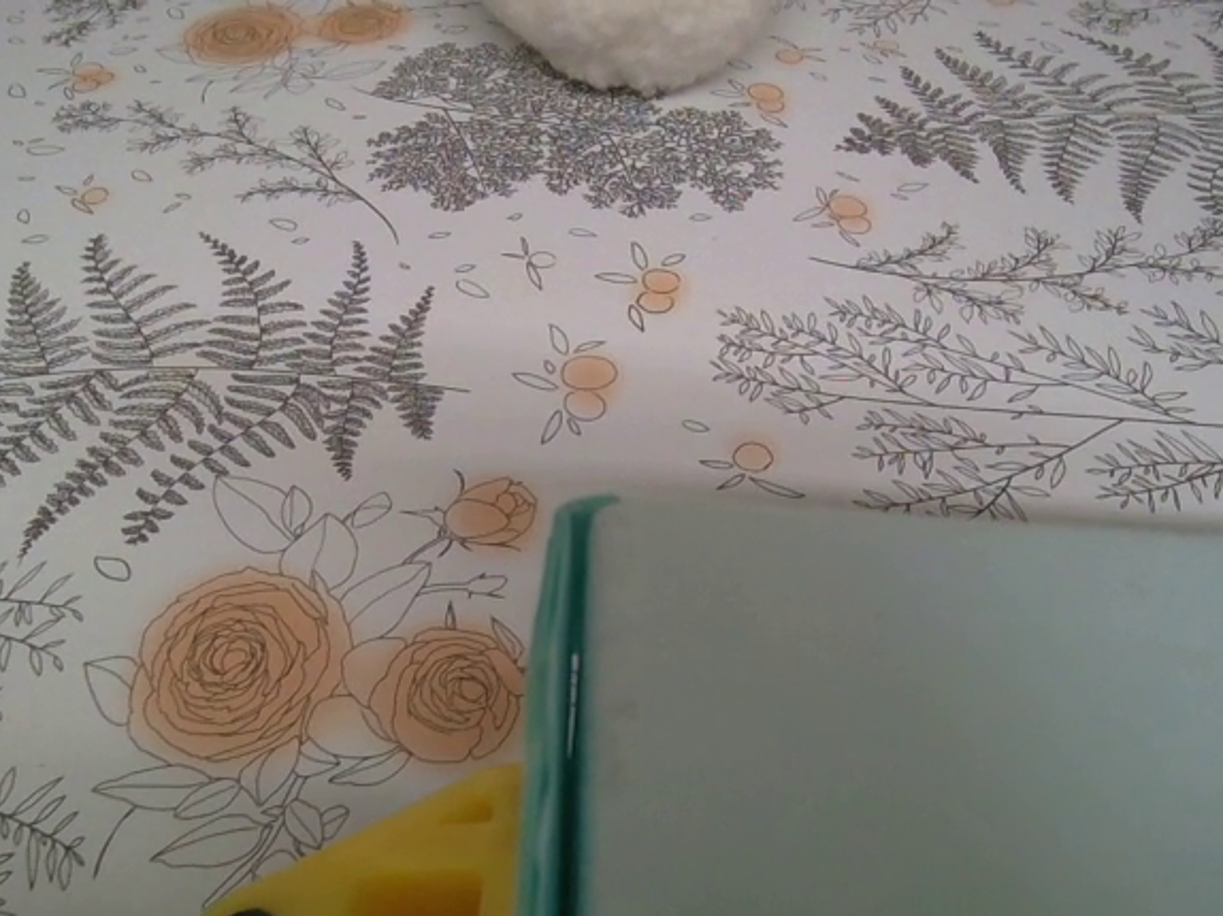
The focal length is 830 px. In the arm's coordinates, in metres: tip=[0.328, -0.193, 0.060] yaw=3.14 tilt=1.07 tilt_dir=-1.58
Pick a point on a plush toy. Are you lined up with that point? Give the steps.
Plush toy: pixel (648, 47)
Going straight down, the gripper lands at: (558, 897)
Gap right in the picture ≈ 0.028 m
Gap up in the picture ≈ 0.215 m
Picture right, in the arm's axes = (cos(yaw), sin(yaw)) = (cos(3.14), sin(3.14)) = (-1.000, 0.002)
Picture up, in the arm's axes = (-sin(yaw), cos(yaw)) = (-0.002, -1.000)
Move = gap right × picture right + gap up × picture up = 0.028 × (-1.000, 0.002) + 0.215 × (-0.002, -1.000) = (-0.028, -0.215) m
Goal = tip + move = (0.328, -0.193) + (-0.028, -0.215) = (0.300, -0.408) m
Distance to move = √((-0.028)² + (-0.215)²) = 0.217 m
Lined up (within 0.02 m)? 0.217 ≥ 0.02, so no
